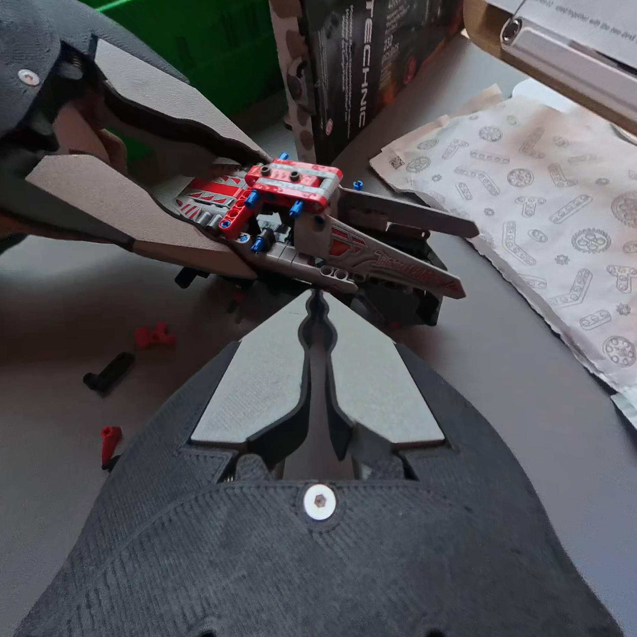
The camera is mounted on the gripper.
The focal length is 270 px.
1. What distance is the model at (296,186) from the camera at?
12.6 cm
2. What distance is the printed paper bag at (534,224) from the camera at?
19.7 cm
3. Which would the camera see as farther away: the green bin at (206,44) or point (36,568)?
The green bin at (206,44)
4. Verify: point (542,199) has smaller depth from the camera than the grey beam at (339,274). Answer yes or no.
No
